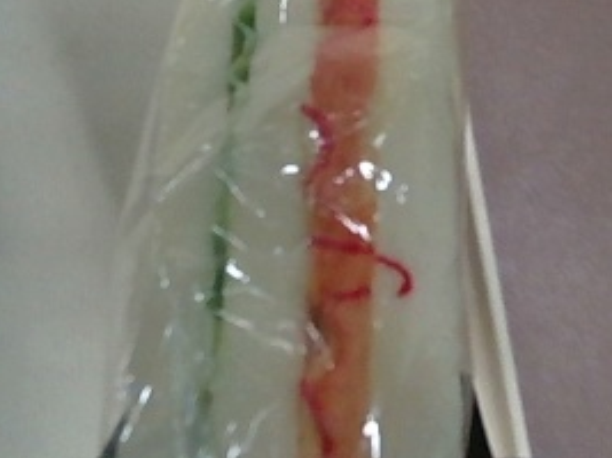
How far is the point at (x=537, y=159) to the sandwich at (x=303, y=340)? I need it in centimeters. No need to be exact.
12cm.
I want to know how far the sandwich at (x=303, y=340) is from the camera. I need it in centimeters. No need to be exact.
12cm.
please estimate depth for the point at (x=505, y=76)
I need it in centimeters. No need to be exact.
21cm.
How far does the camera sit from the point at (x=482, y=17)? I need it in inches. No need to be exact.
8in.
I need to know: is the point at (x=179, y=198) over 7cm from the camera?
Yep.
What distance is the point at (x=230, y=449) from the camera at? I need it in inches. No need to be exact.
5in.
